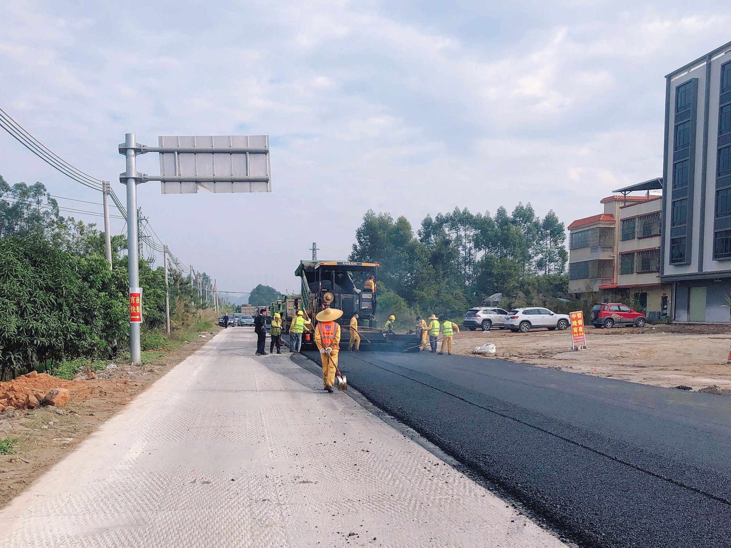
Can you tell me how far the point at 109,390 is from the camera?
10.9 meters

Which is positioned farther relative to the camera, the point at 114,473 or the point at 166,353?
the point at 166,353

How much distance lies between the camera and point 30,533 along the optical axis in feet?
13.0

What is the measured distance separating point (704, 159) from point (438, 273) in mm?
25655

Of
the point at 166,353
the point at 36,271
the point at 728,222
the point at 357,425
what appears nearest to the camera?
the point at 357,425

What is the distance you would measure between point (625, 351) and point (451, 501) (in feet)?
56.6

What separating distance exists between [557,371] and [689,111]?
1141 inches

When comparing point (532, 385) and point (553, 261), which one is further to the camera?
point (553, 261)

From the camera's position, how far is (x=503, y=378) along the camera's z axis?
12.4 meters

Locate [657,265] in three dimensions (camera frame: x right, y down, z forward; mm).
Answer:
(20823, -615, 41550)

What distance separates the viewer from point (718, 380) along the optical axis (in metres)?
12.5

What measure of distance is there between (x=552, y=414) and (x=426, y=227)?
58439mm

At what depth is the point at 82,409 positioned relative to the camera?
8860 millimetres

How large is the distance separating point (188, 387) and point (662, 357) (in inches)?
572

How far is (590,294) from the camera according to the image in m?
45.6

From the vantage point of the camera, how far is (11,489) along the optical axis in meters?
4.95

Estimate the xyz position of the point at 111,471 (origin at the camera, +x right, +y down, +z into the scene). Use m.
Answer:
(-2.41, 1.87, 5.48)

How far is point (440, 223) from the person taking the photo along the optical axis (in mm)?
67048

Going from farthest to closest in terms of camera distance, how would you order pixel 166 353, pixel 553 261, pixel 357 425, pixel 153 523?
pixel 553 261 > pixel 166 353 > pixel 357 425 > pixel 153 523

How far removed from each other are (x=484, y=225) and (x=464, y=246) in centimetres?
345

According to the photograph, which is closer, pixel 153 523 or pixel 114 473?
pixel 153 523

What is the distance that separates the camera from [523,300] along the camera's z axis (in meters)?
49.6

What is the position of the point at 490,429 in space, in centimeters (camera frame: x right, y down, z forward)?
(149, 186, 694)
